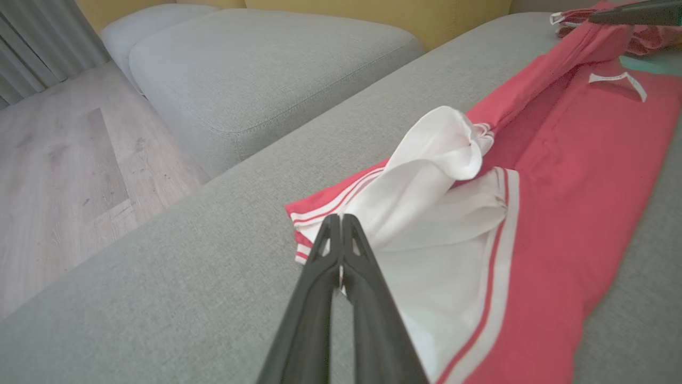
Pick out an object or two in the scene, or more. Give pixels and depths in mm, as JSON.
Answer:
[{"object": "garment", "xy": [575, 176], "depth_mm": 192}]

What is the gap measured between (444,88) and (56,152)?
1.887 metres

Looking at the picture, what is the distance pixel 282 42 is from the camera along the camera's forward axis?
61.6 centimetres

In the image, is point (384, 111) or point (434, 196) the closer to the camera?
point (434, 196)

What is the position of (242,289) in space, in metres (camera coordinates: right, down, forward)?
(-0.072, 0.064, 0.190)

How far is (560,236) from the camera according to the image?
0.164m

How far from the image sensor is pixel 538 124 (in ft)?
0.790

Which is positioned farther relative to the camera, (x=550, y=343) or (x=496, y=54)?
(x=496, y=54)

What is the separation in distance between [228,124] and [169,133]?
96.7 centimetres

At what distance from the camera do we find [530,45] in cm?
37.4

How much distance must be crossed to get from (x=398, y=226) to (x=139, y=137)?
59.44 inches

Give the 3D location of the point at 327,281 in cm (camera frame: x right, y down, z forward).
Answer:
(-0.4, 2.3, 7.5)

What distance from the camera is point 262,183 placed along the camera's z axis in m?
0.272

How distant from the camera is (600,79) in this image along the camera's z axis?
0.876ft

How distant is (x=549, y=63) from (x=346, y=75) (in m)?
0.348

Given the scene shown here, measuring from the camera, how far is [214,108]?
1.601 feet

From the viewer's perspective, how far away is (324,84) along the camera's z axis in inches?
19.54

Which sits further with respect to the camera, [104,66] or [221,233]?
[104,66]
